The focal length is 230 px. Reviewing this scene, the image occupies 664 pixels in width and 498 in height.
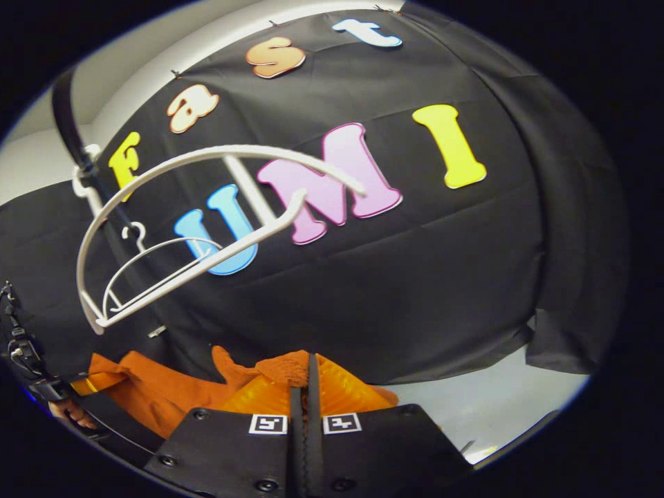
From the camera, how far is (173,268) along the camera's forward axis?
29.79 inches

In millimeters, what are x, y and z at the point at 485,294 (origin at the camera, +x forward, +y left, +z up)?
(670, -582, -185)

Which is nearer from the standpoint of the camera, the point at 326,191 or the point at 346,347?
the point at 326,191

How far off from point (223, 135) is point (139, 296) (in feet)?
2.927

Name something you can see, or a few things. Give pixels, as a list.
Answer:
- pale floor (481, 408)

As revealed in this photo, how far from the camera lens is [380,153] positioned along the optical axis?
0.557 metres

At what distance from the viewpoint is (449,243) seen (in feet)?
2.030

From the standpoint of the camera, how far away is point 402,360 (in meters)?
0.808

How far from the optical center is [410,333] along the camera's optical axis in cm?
74.5

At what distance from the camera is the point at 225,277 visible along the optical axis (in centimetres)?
72.1

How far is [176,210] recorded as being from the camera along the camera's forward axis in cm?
66.9

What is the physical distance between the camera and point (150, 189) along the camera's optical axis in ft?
2.129

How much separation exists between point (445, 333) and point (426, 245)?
43.5cm

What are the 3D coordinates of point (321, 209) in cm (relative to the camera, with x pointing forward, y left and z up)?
(62.0, 2.7, 12.6)

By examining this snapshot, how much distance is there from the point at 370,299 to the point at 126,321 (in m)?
1.213

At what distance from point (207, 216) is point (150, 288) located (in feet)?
1.814

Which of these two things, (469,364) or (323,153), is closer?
(323,153)
